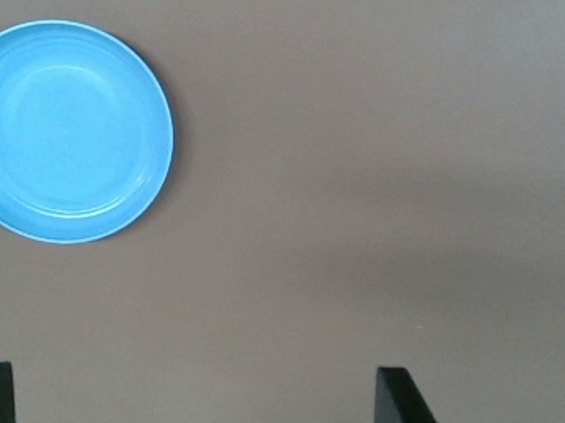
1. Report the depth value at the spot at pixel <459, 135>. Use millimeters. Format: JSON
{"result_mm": 572}
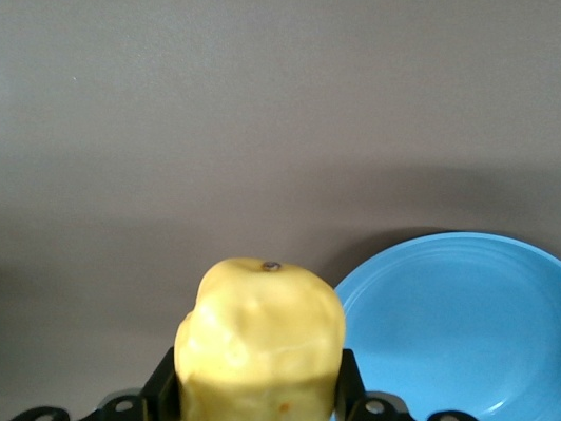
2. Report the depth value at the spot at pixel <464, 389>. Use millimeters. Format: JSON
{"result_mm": 288}
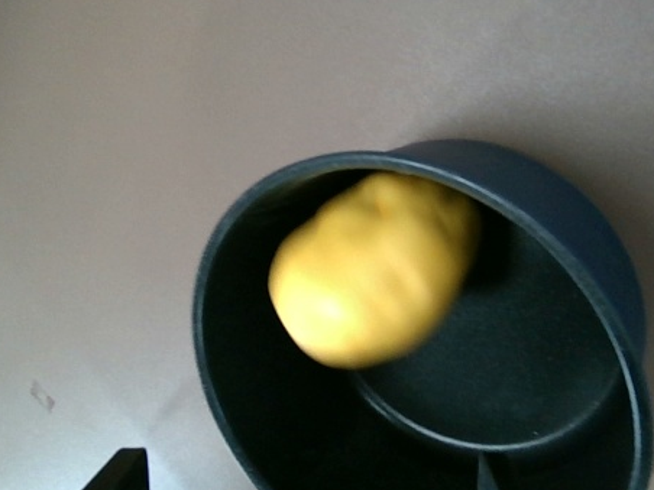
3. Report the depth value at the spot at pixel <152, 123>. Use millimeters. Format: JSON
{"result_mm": 333}
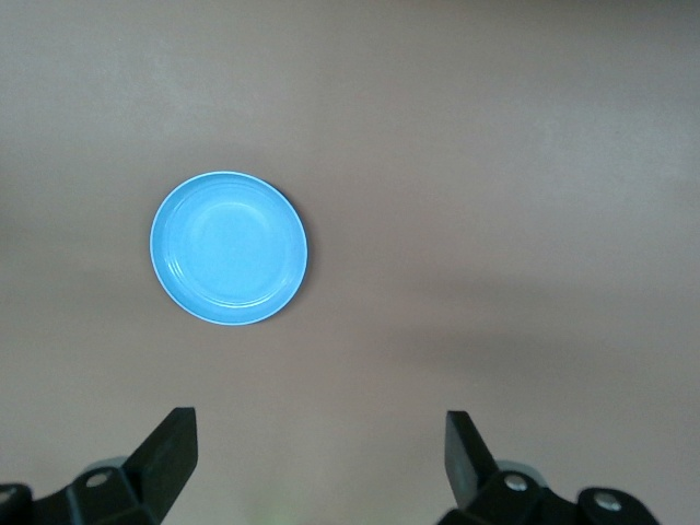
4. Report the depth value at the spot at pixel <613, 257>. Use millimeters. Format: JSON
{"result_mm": 567}
